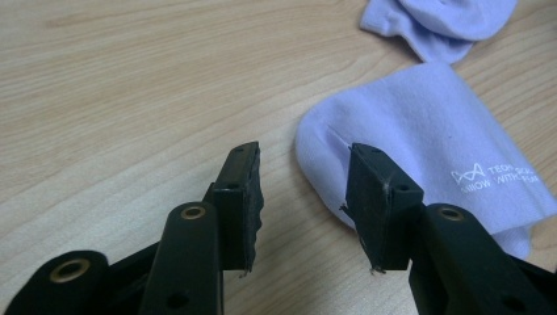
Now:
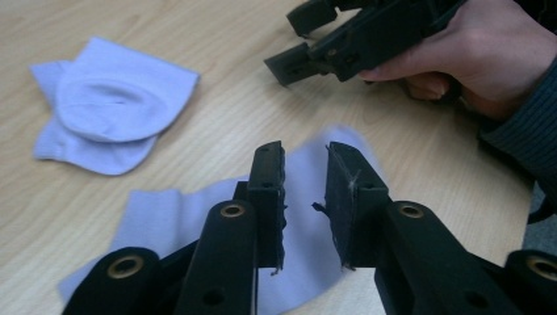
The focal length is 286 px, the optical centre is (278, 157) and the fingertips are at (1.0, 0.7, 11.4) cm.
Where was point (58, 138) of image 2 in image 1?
[389, 13]
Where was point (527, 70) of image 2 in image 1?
out of view
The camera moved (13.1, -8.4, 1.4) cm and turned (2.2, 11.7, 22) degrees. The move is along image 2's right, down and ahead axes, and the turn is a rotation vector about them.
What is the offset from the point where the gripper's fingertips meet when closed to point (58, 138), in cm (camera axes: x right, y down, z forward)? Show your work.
Same point in image 1: (389, 13)
Lens distortion: small
Without the rotation = (389, 13) rotated by (-2.2, -11.7, -22) degrees = (271, 13)
Shift in x = 271 - 58 = 213 px
Pixels from centre = 271 - 278 = -7 px
Depth = (focal length * move right - pixels from centre * move ahead) / shift = (286 * 13.1 - (-7) * 1.4) / 213 = (3746.6 - (-9.8)) / 213 = 3756.4 / 213 = 17.6 cm
Right of the camera ≈ -13.7 cm
Down from the camera ≈ -1.2 cm
Offset = (right, down, depth) - fingertips = (-13.7, -1.2, 17.6) - (1.0, 0.7, 11.4) = (-14.7, -1.9, 6.2) cm
Between the fingers? no
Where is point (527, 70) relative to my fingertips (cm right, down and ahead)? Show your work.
Same point in image 1: out of view, so can't triangulate
Depth ≈ 17.4 cm
Right of the camera ≈ 15.3 cm
Down from the camera ≈ -5.4 cm
Offset = (right, down, depth) - fingertips = (15.3, -5.4, 17.4) - (1.0, 0.7, 11.4) = (14.3, -6.1, 6.0) cm
Between the fingers? no
